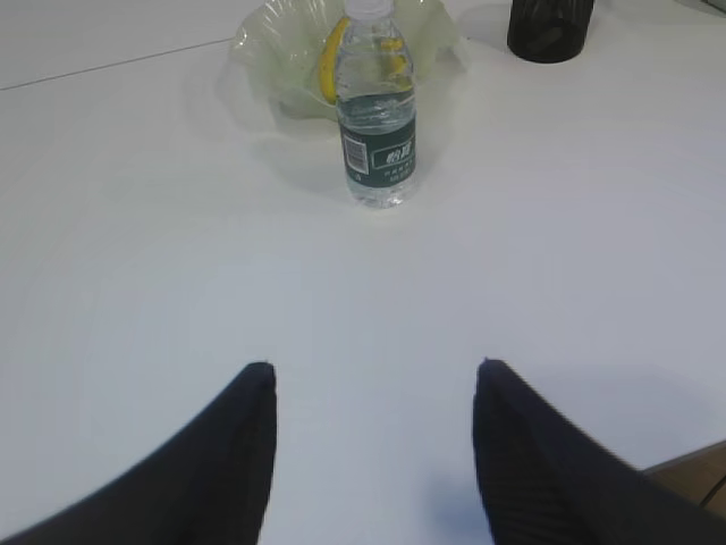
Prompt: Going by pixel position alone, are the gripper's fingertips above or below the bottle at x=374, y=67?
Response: Below.

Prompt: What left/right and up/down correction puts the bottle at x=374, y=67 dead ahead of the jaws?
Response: Right by 0.1 in, up by 2.2 in.

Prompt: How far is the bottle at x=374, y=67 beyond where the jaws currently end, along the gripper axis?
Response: About 11.7 in.

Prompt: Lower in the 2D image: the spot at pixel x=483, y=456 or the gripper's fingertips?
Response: The spot at pixel x=483, y=456.

